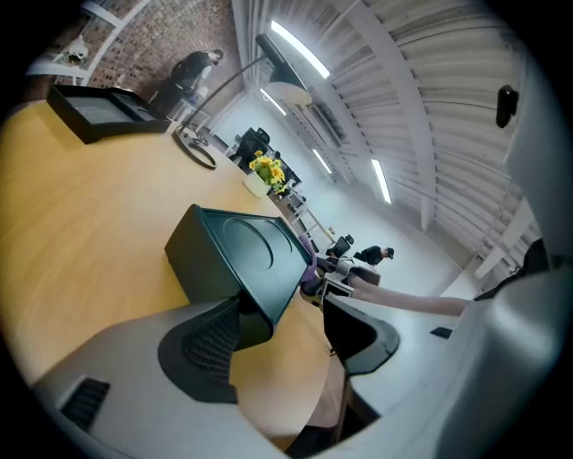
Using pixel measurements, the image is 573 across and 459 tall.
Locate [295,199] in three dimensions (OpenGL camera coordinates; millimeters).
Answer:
(368, 1112, -5168)

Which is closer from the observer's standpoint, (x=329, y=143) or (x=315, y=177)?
(x=329, y=143)

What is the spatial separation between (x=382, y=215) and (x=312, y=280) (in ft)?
13.691

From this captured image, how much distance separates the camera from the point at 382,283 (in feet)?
8.677

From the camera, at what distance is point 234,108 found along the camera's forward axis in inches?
142.11

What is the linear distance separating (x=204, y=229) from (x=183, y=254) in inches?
1.73

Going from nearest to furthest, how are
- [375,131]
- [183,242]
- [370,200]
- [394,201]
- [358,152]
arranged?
1. [183,242]
2. [375,131]
3. [358,152]
4. [394,201]
5. [370,200]

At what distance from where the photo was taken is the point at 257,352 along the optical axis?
145mm

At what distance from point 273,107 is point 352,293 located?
5.574 m

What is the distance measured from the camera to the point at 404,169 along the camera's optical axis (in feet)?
7.324

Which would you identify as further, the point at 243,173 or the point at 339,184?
the point at 339,184

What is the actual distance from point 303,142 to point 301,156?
49.8cm

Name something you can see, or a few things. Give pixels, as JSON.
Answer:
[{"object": "dark green tray", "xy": [243, 251]}]

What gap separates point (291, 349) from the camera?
0.635ft

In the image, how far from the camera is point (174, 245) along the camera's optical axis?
0.125 m

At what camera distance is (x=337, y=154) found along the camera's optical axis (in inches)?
163.83

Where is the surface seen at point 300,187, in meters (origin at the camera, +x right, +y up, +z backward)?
(0.589, 1.598, -5.221)

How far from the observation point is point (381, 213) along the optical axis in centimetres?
345.1
